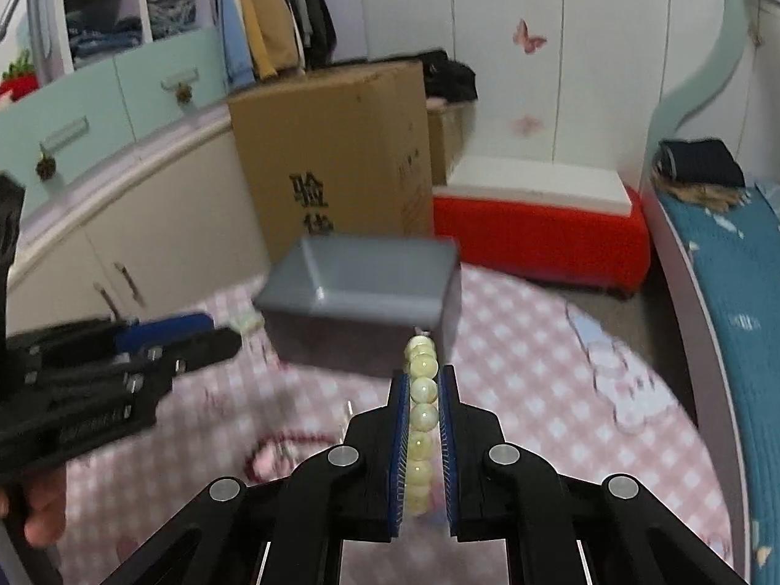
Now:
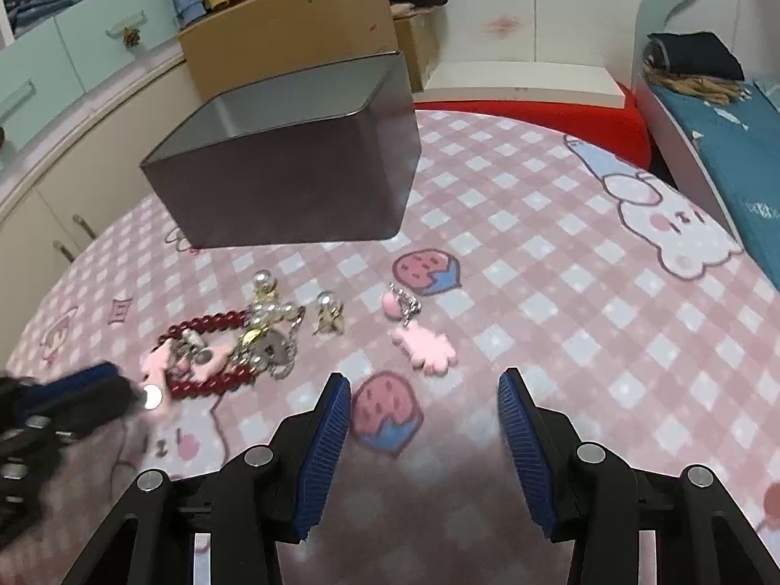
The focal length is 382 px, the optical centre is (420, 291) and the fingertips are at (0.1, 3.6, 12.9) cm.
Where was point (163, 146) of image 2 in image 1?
[266, 290]
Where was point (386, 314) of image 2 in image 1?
[436, 442]
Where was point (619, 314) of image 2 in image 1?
[580, 454]
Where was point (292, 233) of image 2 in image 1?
[365, 366]
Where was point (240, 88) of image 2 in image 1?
[323, 239]
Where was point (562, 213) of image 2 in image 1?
[555, 379]
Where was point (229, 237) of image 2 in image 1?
[312, 359]
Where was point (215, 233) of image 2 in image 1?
[299, 353]
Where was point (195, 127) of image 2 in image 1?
[289, 273]
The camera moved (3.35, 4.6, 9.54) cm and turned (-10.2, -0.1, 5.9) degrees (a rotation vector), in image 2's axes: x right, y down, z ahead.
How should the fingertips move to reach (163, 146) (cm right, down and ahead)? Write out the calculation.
In image 1: (266, 290)
Lens distortion: too large to triangulate
Depth ~ 18.1 cm
Right of the camera ~ -15.6 cm
Down from the camera ~ -8.9 cm
Offset = (right, down, depth) - fingertips = (-15.6, -8.9, 18.1) - (0.1, 3.6, 12.9) = (-15.7, -12.5, 5.2) cm
Would closing now pinch that exact spot? no
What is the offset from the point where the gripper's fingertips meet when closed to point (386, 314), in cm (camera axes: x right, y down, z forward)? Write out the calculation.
In image 1: (436, 442)
Lens distortion: small
Corrected for the turn = (436, 442) rotated by (10.2, 0.1, -5.9) degrees = (447, 366)
Disparity in x = 447 - 386 = 61 px
Pixels from centre = 447 - 420 = 27 px
Depth = (focal length * move right - pixels from centre * move ahead) / disparity = (382 * 3.35 - 27 * 9.54) / 61 = (1279.7 - 257.58) / 61 = 1022.12 / 61 = 16.8 cm
Right of the camera = (x - centre x) * depth / focal length = (386 - 420) * 16.8 / 382 = -1.5 cm
Down from the camera = (y - centre y) * depth / focal length = (314 - 291) * 16.8 / 382 = 1.0 cm
Offset = (right, down, depth) - fingertips = (-1.5, 1.0, 16.8) - (0.1, 3.6, 12.9) = (-1.6, -2.6, 3.9) cm
Would closing now pinch that exact spot? no
